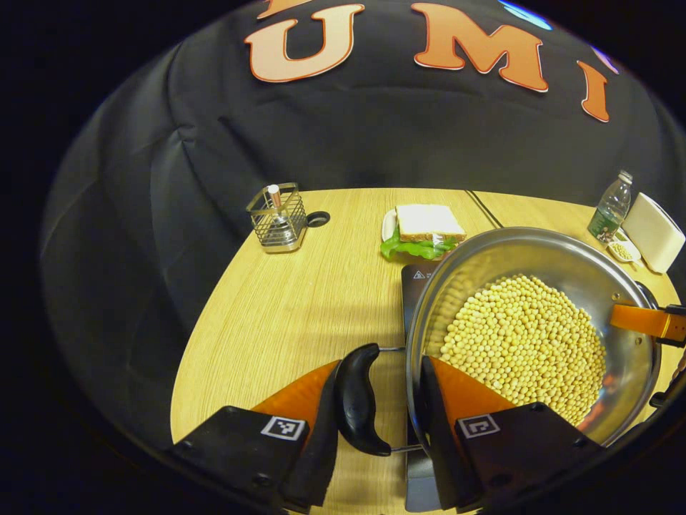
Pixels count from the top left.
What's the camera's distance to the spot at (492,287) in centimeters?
20.1
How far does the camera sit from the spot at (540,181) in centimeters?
45.8
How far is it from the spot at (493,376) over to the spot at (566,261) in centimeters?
17.1
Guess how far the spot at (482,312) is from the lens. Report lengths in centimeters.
18.5
